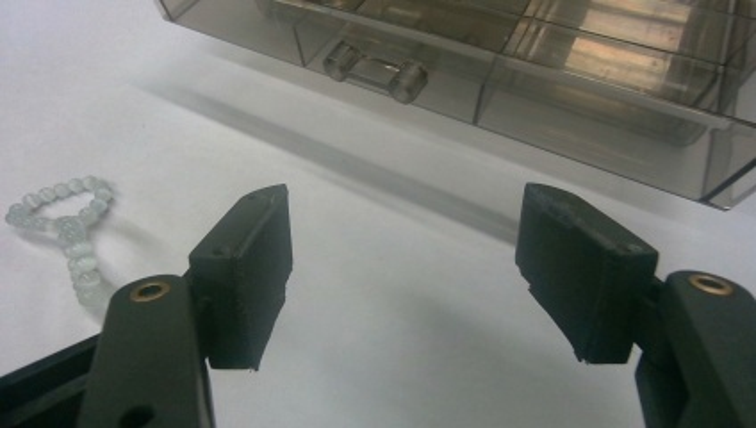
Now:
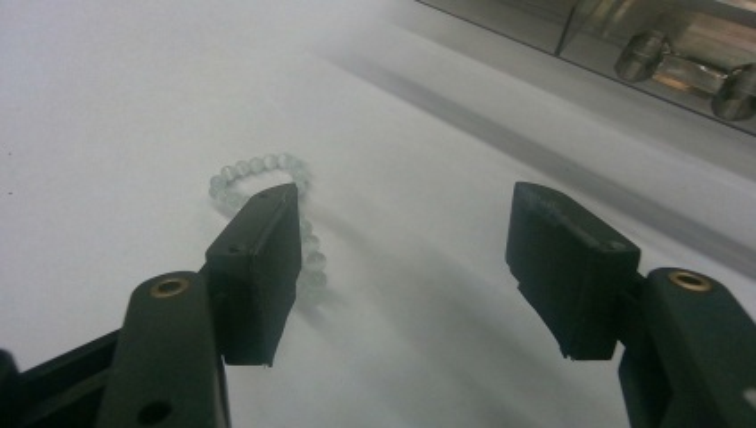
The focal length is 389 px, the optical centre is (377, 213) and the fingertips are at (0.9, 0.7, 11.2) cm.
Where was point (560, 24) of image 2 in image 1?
[293, 42]
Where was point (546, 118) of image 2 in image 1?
[334, 122]
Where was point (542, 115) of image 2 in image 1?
[331, 119]
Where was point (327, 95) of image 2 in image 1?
[139, 120]
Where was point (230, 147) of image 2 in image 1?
[38, 176]
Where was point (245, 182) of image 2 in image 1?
[51, 208]
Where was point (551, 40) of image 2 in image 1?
[295, 55]
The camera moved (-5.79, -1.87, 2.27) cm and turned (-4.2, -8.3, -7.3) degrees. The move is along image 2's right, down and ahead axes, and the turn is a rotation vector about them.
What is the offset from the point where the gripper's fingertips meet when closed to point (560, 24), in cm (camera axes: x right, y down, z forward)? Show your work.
Same point in image 1: (293, 42)
Lens distortion: small
Corrected for the turn = (293, 42) rotated by (4.2, 8.3, 7.3) degrees = (373, 4)
Parallax in x = 373 - 560 = -187 px
Pixels from centre = 373 - 377 = -4 px
Depth = (focal length · move right - pixels from centre · move ahead) / parallax = (389 · (-5.79) - (-4) · 2.27) / (-187) = (-2252.31 - (-9.08)) / (-187) = -2243.23 / (-187) = 12.0 cm
Right of the camera = (x - centre x) · depth / focal length = (560 - 377) · 12.0 / 389 = 5.6 cm
Down from the camera = (y - centre y) · depth / focal length = (24 - 213) · 12.0 / 389 = -5.8 cm
Offset = (right, down, depth) - fingertips = (5.6, -5.8, 12.0) - (0.9, 0.7, 11.2) = (4.7, -6.5, 0.8) cm
If I closed now, would that point be between the fingertips? no
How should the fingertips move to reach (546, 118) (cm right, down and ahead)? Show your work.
Same point in image 1: (334, 122)
Lens distortion: small
Corrected for the turn = (334, 122) rotated by (4.2, 8.3, 7.3) degrees = (404, 91)
Parallax in x = 404 - 546 = -142 px
Pixels from centre = 404 - 377 = 27 px
Depth = (focal length · move right - pixels from centre · move ahead) / parallax = (389 · (-5.79) - 27 · 2.27) / (-142) = (-2252.31 - 61.29) / (-142) = -2313.6 / (-142) = 16.3 cm
Right of the camera = (x - centre x) · depth / focal length = (546 - 377) · 16.3 / 389 = 7.1 cm
Down from the camera = (y - centre y) · depth / focal length = (118 - 213) · 16.3 / 389 = -4.0 cm
Offset = (right, down, depth) - fingertips = (7.1, -4.0, 16.3) - (0.9, 0.7, 11.2) = (6.2, -4.7, 5.1) cm
If I closed now, would that point be between the fingertips? no
